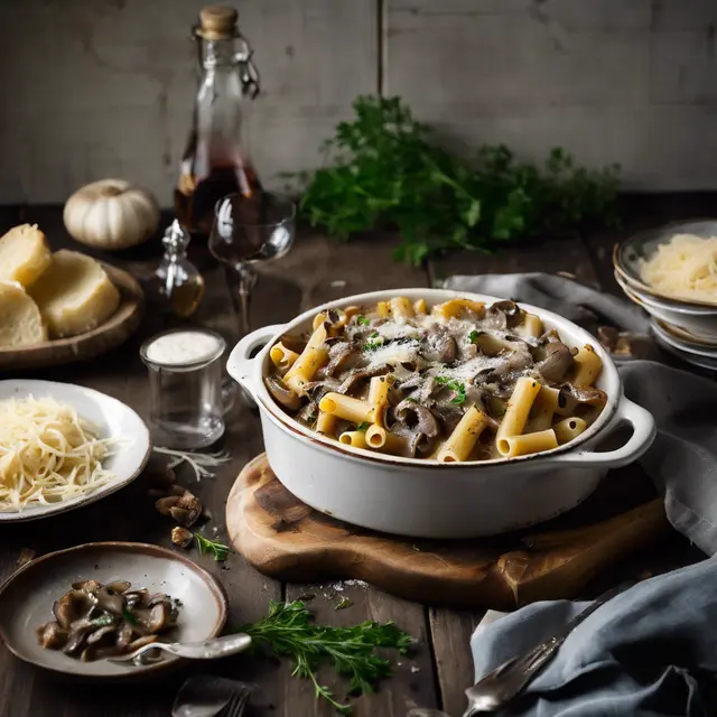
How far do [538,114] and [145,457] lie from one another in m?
1.89

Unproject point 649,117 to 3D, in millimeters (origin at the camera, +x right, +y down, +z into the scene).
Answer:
(880, -731, 3547)

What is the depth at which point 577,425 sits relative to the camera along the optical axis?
6.38 ft

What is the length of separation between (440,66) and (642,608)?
6.87ft

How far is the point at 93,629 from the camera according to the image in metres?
1.76

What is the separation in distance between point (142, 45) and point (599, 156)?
1.41 m

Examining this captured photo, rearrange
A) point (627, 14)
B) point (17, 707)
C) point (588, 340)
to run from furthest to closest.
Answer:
point (627, 14) → point (588, 340) → point (17, 707)

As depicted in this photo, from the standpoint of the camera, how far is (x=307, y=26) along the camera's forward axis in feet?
11.0

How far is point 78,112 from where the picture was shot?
346cm

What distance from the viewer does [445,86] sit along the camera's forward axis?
3455 millimetres

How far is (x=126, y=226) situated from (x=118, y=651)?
1585 millimetres

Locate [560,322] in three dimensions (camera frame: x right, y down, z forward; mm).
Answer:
(387, -70, 2242)

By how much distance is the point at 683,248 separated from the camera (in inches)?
105

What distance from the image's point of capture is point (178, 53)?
3.37m

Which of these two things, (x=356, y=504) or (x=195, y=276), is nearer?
(x=356, y=504)

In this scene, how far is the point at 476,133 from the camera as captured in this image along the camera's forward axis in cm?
354

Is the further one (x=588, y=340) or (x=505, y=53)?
(x=505, y=53)

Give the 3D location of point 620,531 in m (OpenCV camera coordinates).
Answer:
(0.45, 0.30, 2.00)

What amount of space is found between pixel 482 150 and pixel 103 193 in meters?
1.10

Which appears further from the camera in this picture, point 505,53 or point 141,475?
point 505,53

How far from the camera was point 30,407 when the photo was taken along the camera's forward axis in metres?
2.23

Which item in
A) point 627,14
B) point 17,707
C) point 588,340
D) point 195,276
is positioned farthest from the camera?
point 627,14

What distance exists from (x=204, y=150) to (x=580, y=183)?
1096 mm
